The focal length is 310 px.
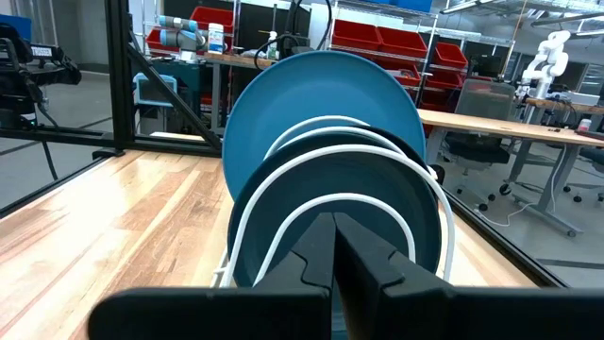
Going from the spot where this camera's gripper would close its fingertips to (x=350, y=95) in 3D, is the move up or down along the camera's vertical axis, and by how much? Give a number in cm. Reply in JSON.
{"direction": "up", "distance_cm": 11.6}

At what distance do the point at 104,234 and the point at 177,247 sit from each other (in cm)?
10.1

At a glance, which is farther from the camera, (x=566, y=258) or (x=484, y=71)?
(x=484, y=71)

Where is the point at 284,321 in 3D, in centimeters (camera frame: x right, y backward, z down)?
(-0.2, -3.4, 1.7)

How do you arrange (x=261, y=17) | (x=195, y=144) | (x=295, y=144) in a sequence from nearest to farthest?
(x=295, y=144)
(x=195, y=144)
(x=261, y=17)

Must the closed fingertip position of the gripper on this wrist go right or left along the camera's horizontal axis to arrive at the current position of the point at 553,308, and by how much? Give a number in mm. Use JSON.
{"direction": "right", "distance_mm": 18}

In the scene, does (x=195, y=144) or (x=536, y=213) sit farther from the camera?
(x=536, y=213)

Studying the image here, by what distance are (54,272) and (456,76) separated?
4.363 m

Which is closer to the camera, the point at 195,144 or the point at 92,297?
the point at 92,297

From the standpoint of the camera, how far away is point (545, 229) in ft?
7.726

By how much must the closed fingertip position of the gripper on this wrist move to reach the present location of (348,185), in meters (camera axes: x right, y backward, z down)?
(0.028, -0.145, -0.006)

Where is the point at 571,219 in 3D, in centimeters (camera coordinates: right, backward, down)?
(233.3, -260.2, 42.5)

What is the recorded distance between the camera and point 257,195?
230 mm

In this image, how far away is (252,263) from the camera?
10.34 inches

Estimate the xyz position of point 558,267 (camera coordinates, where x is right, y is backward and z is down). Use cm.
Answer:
(158.2, -185.5, 60.1)

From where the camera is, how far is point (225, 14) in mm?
3748

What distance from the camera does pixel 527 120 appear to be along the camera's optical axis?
9.098 ft

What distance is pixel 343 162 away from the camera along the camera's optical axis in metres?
0.248

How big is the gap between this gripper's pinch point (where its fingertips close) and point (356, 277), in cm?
3.6

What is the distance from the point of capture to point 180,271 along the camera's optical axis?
350 millimetres

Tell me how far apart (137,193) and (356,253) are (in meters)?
0.530

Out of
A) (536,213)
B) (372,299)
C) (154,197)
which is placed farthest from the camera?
(536,213)

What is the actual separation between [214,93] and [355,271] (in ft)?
8.468

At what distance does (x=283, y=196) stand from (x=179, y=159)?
1.674ft

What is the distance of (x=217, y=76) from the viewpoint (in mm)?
2404

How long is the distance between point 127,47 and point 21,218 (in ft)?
1.341

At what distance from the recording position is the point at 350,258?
3.08 inches
